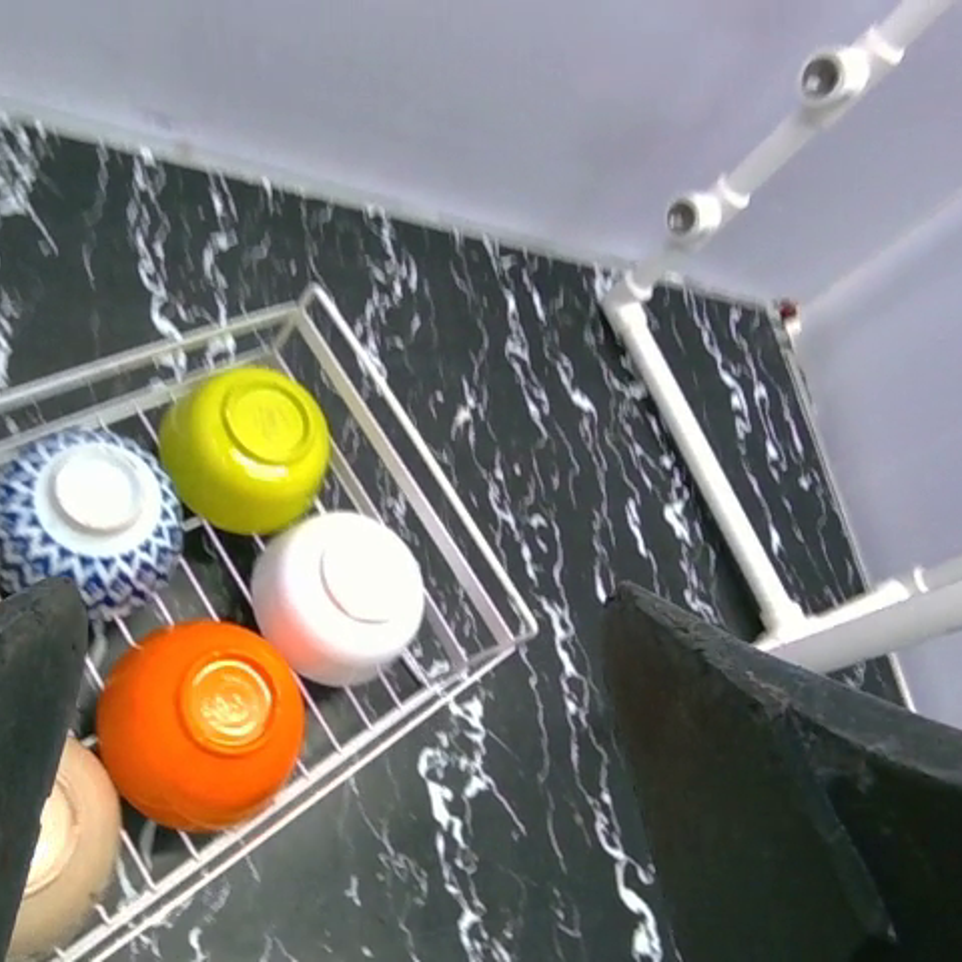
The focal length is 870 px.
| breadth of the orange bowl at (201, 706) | 10.9 centimeters |
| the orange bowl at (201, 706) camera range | 43.8 centimeters |
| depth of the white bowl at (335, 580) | 50.6 centimeters |
